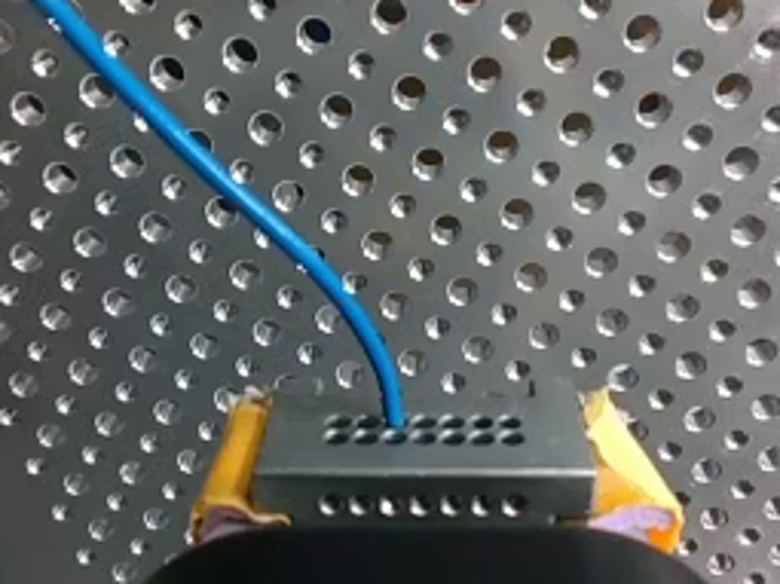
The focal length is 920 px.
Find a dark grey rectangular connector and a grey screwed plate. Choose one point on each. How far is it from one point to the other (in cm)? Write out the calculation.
Dark grey rectangular connector: pixel (494, 463), depth: about 11.0 cm
Grey screwed plate: pixel (646, 136), depth: about 24.5 cm
Difference across the image: about 8.3 cm
Depth difference = 24.5 - 11.0 = 13.5 cm
Total distance = sqrt(difference across the image^2 + depth difference^2) = sqrt(8.3^2 + 13.5^2) = 15.8 cm
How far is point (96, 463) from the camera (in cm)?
30.3
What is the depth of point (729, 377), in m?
0.279
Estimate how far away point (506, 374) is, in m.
0.281
